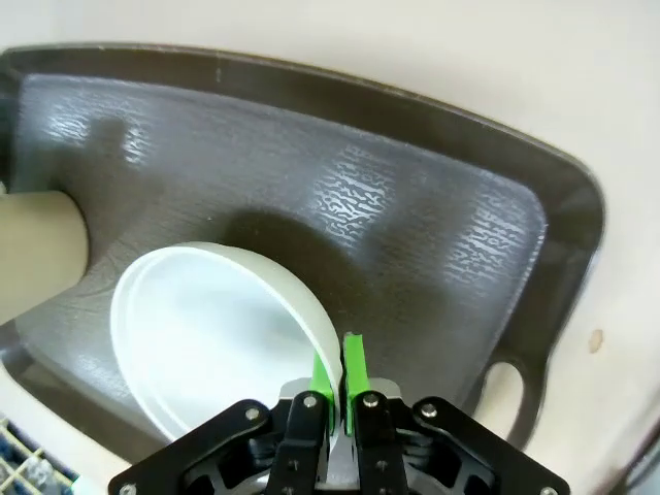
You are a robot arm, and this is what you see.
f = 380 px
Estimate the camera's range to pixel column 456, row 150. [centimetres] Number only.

14.6

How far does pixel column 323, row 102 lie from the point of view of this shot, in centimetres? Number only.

15.5

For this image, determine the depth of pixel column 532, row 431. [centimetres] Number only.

17.4

